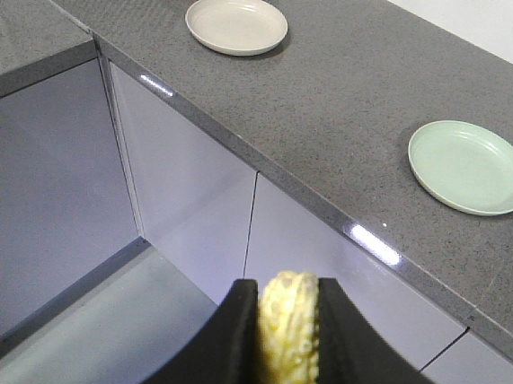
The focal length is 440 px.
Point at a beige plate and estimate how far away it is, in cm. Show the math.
Position in the image: (235, 25)
Edge pixels: (188, 28), (287, 28)
Apparent size = 287 - 188 = 99 px
Real size ≈ 18.7 cm
Distance = focal length × real size / apparent size = 440 × 18.7 / 99 = 83.1 cm
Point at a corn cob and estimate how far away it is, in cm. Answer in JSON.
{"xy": [289, 351], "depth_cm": 10.2}
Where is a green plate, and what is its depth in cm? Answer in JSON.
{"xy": [469, 165], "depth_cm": 72.5}
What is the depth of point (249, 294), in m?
0.105
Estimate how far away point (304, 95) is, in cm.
78.3
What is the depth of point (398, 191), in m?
0.676
